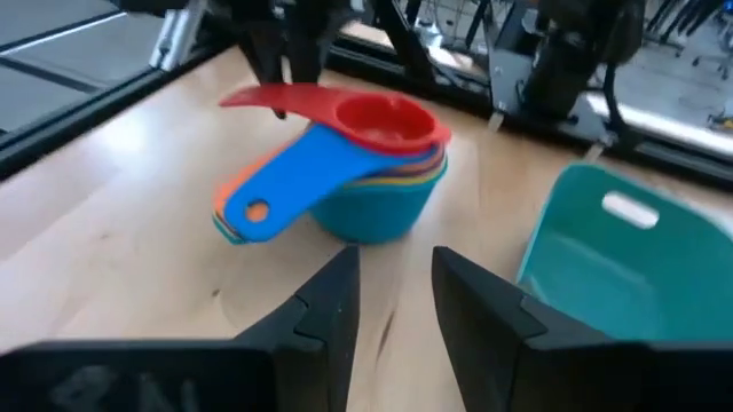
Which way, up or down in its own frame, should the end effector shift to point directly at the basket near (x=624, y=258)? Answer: Down
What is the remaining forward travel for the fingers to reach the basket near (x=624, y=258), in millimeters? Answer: 130 millimeters
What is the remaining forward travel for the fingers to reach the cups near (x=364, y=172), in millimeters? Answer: 78 millimeters
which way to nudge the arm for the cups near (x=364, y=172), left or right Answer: Left
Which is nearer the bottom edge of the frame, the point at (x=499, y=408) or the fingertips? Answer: The point at (x=499, y=408)
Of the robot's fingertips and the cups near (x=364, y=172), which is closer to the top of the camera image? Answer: The cups near (x=364, y=172)
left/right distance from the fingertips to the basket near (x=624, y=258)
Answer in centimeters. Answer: Right: 17.0 centimeters
